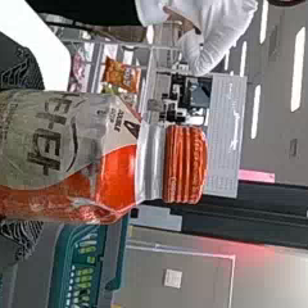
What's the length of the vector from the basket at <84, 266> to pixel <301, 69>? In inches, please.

Around 182.5 in

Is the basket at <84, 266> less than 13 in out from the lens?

No

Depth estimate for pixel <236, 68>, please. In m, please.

Around 7.595 m

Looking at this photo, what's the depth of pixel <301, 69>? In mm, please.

Around 4238 mm

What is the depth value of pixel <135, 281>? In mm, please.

Around 2209 mm

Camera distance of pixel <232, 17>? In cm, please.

Around 115.7 cm

